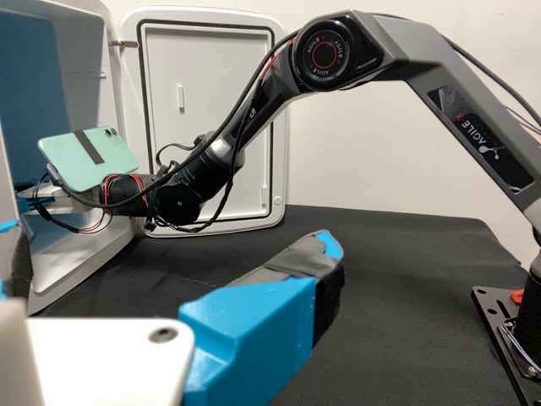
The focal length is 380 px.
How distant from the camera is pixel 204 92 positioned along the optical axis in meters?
0.600

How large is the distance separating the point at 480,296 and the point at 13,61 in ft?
2.156

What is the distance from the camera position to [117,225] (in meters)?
0.617

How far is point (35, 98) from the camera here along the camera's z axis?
1.710ft

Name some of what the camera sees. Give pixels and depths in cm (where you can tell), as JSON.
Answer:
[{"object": "incubator", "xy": [85, 51], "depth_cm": 53.4}, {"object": "open door", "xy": [212, 127]}]

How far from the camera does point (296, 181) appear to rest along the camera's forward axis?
2.604 ft

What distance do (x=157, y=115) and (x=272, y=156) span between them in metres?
0.201

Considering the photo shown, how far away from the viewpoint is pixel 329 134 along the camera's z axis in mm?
755

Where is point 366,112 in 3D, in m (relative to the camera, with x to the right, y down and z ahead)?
(0.188, -0.176, 0.731)

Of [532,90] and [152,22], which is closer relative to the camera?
[152,22]

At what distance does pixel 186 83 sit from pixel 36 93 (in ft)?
0.665

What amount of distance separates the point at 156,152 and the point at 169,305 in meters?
0.258

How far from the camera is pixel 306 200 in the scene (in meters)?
0.805

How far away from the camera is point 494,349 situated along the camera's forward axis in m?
0.396

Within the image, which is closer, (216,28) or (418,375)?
(418,375)

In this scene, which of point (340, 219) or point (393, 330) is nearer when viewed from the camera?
point (393, 330)

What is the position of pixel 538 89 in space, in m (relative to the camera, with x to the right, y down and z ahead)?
(0.477, -0.204, 0.680)

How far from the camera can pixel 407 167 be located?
75.4 centimetres
